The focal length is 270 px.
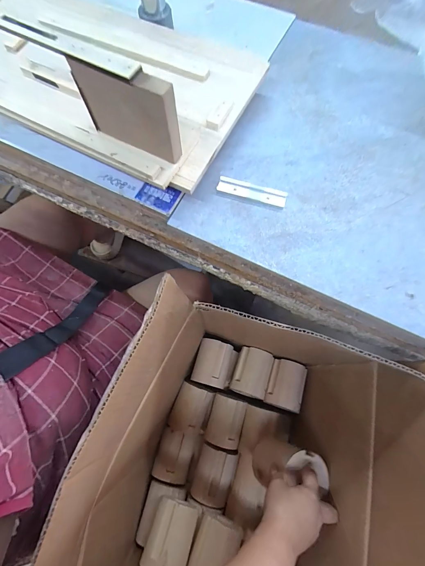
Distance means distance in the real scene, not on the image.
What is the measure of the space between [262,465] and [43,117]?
0.572 meters

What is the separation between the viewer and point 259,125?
353 millimetres

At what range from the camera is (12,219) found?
0.459 m

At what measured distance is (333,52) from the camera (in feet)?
1.260

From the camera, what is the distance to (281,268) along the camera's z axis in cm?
29.0

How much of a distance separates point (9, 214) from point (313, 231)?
0.483 metres

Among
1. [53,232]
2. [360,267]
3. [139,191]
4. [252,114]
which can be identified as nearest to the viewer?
[360,267]

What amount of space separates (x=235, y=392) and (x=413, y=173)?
56.0cm

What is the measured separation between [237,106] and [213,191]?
0.101 m

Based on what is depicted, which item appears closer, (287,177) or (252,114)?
(287,177)

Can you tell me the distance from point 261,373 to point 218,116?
0.505 metres

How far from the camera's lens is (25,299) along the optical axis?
13.41 inches

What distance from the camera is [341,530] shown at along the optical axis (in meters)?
0.355

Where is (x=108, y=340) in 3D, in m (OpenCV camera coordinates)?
(-0.141, 0.078, 0.372)

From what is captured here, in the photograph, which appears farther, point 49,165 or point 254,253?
point 49,165

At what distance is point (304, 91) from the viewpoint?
366 millimetres

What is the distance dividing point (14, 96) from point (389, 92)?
471mm

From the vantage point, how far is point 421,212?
309 millimetres

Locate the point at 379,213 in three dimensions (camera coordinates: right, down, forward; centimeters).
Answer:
(18.9, -7.9, 31.1)

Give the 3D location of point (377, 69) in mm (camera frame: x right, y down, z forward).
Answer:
(227, -295, 379)

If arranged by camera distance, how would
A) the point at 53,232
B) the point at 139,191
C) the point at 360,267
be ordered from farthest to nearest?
the point at 53,232 → the point at 139,191 → the point at 360,267

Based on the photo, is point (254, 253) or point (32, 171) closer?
point (254, 253)

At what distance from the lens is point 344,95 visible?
0.365 metres
